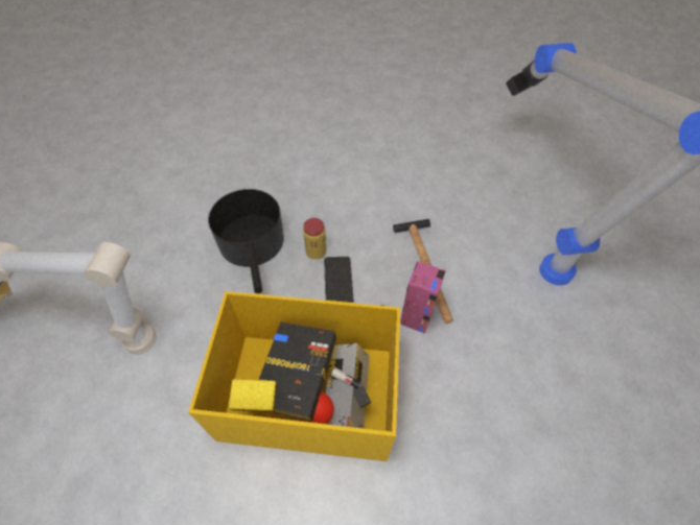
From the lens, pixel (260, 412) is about 1.0 metres away.
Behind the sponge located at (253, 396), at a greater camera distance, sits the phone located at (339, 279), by 0.4 metres.
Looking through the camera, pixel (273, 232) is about 1.2 metres away.
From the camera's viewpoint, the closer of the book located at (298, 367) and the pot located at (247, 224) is the book.
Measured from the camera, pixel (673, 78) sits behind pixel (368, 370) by 0.7 metres.
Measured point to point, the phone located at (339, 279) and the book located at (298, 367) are 0.4 metres apart.
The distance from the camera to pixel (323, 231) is 1.2 metres.
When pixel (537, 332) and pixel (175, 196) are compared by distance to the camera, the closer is pixel (537, 332).
